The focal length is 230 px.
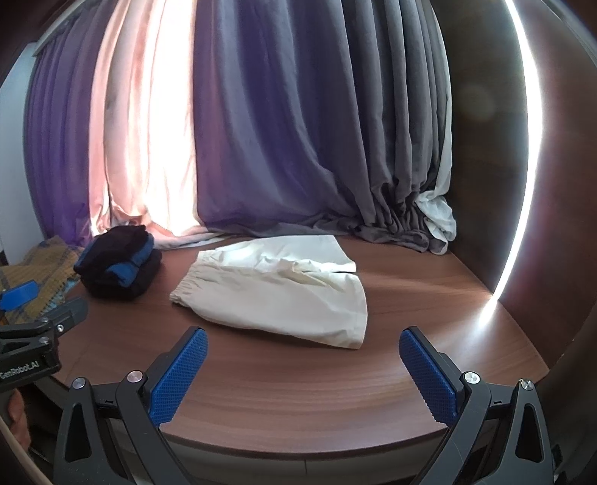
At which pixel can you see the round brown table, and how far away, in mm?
(300, 390), 294 mm

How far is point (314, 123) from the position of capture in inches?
22.24

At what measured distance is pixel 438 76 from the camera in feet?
1.341

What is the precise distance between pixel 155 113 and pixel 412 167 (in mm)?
717

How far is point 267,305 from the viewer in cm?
45.7

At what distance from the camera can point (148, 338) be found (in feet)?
1.266

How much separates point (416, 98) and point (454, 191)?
29.6 cm

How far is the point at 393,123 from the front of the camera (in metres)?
0.487

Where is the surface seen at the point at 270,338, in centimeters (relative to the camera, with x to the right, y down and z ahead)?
(-4.9, 16.7, 38.5)

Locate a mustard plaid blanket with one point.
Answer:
(38, 277)

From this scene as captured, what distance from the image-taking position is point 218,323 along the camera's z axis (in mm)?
413

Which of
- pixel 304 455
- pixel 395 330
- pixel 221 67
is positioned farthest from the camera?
pixel 221 67

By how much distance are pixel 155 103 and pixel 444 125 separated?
2.632 feet

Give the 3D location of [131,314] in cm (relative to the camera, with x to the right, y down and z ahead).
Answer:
(-40.6, 16.8, 44.1)

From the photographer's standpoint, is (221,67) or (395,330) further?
(221,67)

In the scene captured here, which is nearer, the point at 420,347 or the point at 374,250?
the point at 420,347

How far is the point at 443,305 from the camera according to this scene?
43.2 centimetres

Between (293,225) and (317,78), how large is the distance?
443 millimetres

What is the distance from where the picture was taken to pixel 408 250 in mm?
642
